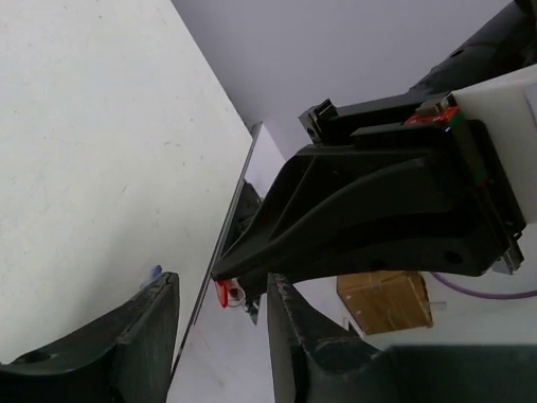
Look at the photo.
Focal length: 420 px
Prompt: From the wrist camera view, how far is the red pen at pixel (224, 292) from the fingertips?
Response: 5.5 cm

